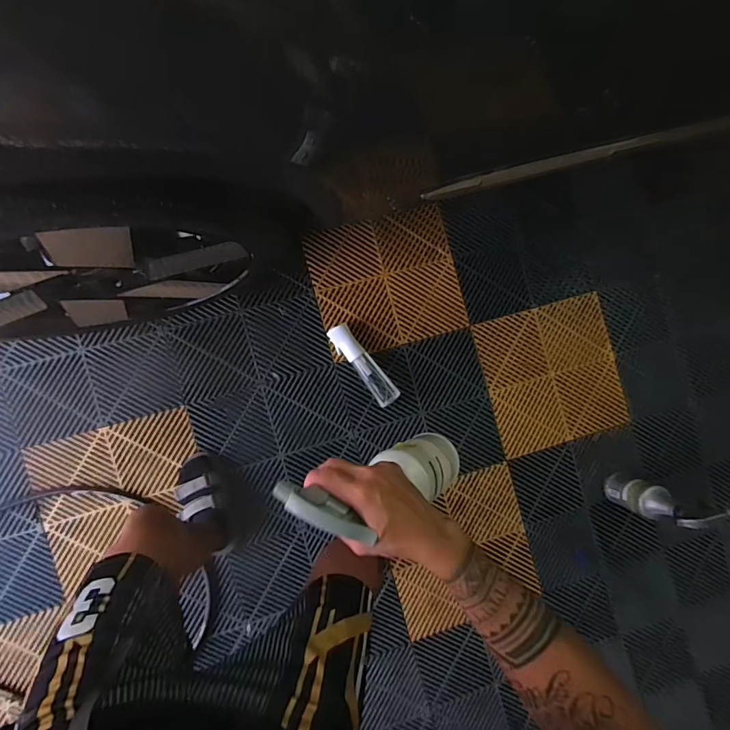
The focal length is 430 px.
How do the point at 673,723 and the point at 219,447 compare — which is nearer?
the point at 219,447

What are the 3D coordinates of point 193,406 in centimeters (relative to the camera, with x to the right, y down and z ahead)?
(-46.2, 11.1, 115.8)

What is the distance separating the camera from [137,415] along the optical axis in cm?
114.1

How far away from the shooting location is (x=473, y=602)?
14.73 inches

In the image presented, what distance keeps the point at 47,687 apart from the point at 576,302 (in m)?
1.400

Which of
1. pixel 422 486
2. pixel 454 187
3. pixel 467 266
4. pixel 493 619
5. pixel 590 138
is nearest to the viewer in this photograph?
pixel 493 619

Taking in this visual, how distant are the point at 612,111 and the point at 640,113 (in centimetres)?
6.8

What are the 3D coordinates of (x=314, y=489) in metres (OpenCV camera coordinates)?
(-0.047, 0.116, 0.399)

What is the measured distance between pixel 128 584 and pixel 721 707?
182.9cm

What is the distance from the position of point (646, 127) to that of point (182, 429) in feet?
4.511

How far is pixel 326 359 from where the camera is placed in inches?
47.45

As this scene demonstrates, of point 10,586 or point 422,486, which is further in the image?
point 10,586

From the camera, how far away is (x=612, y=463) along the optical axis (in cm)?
130.5

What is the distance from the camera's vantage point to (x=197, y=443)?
3.774 feet

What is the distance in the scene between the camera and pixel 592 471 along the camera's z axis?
4.288 feet

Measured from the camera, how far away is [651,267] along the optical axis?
1.376m

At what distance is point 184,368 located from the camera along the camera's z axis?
115.0cm

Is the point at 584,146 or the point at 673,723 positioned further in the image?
the point at 673,723

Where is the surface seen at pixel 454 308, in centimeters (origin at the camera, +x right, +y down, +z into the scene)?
(26.4, -16.5, 126.0)

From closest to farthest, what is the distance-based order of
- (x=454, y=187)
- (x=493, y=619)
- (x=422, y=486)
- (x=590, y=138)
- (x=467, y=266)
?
(x=493, y=619) → (x=422, y=486) → (x=454, y=187) → (x=590, y=138) → (x=467, y=266)

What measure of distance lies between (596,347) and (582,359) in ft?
0.201

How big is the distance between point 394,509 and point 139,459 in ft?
3.207

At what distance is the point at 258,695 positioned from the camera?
471 millimetres
